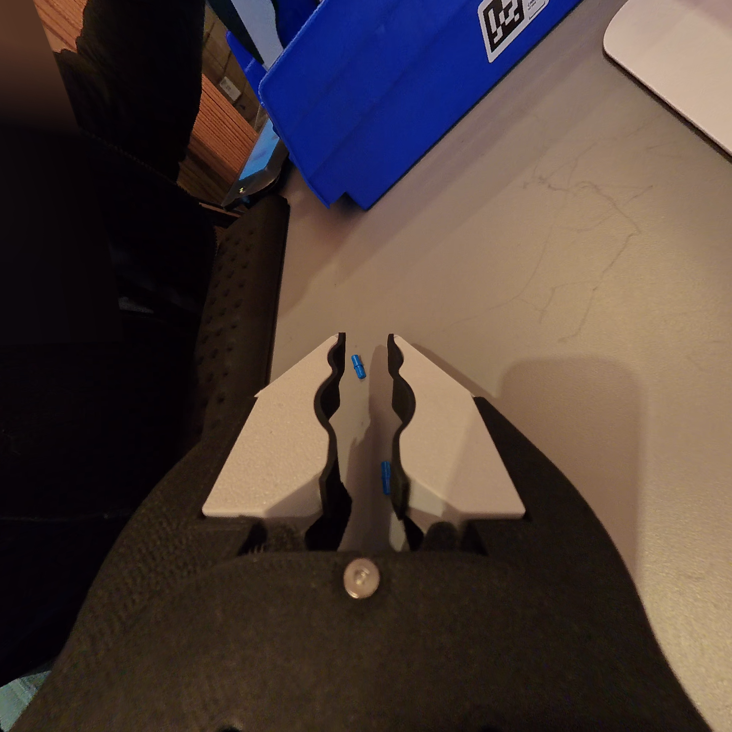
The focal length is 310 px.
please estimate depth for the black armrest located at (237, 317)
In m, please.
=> ~0.263m
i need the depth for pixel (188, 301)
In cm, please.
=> ~31.3cm
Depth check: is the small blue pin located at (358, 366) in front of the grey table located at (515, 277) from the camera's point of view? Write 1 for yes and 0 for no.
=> 0
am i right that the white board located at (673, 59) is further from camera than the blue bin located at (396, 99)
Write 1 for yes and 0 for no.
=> 0
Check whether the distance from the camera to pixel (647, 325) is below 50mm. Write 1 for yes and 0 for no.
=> 0
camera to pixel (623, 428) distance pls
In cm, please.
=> ~11.3cm
